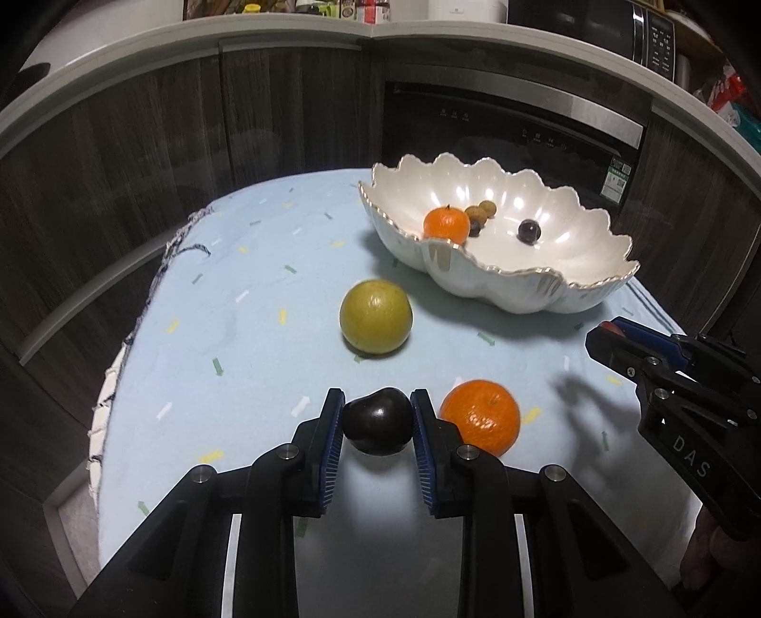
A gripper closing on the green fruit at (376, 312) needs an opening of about 5 cm.
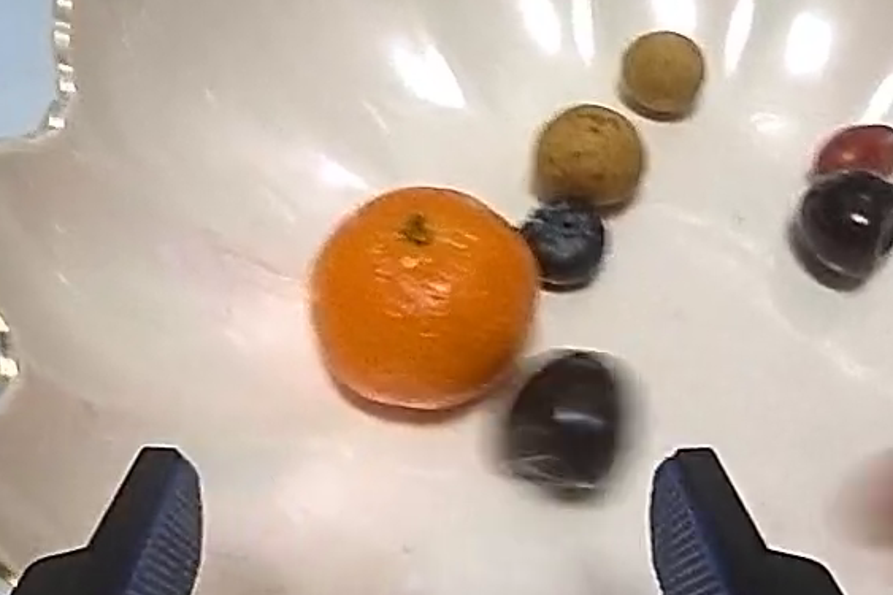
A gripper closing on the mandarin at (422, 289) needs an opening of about 4 cm.
